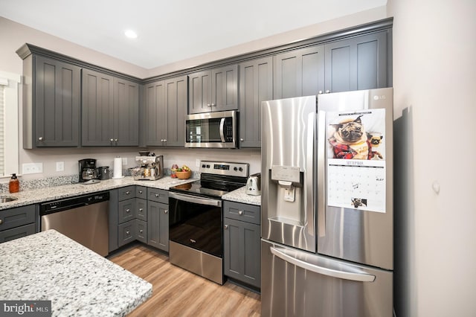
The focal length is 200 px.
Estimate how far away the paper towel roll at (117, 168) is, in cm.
310.7
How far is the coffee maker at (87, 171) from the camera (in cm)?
281.8
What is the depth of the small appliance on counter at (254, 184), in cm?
206.1
